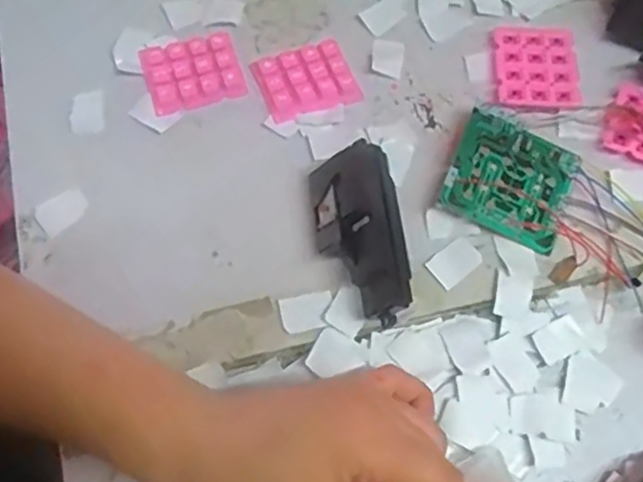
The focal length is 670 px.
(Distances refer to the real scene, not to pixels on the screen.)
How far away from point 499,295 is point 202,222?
17.4 centimetres

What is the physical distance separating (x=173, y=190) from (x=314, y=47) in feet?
0.428

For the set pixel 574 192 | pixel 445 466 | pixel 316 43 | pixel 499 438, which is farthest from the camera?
pixel 316 43

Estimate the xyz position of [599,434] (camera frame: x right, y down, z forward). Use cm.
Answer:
(14.9, 10.4, 36.4)

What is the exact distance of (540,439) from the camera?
0.359 metres

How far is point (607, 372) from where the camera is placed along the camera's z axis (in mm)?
377

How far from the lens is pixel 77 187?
0.393 meters

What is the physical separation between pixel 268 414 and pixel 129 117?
22.5cm

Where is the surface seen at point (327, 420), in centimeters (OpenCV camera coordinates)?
(0.2, 7.2, 27.0)

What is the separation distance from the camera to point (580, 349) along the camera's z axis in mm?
379

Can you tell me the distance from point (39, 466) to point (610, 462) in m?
0.318

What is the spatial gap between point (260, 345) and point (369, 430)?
0.369ft

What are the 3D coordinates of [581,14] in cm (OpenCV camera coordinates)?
(17.3, -15.2, 45.5)

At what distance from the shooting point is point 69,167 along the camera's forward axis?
15.64 inches

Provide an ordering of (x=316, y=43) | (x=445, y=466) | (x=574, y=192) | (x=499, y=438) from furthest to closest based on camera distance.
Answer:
1. (x=316, y=43)
2. (x=574, y=192)
3. (x=499, y=438)
4. (x=445, y=466)

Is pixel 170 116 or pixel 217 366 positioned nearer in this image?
pixel 217 366

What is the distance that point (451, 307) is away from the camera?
1.231 ft

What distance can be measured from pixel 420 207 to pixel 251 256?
0.102 m

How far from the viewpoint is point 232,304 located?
372mm

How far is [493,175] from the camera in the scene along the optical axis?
0.393 metres

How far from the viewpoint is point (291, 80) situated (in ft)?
1.368

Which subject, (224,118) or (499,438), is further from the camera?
(224,118)
